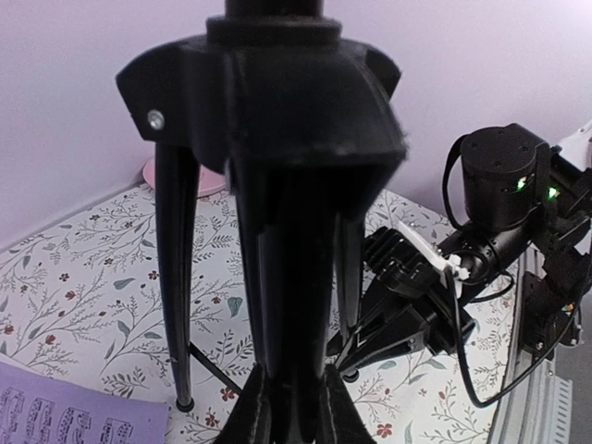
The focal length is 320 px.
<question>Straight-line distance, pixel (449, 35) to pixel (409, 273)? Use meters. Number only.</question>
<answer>0.576</answer>
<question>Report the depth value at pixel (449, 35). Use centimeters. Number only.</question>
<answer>50.0</answer>
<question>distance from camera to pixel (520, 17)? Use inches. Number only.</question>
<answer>15.7</answer>
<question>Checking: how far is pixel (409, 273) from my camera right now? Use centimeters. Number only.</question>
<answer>15.4</answer>
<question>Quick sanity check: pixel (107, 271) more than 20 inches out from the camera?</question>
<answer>no</answer>
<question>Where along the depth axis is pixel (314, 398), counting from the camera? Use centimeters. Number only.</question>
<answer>7.2</answer>
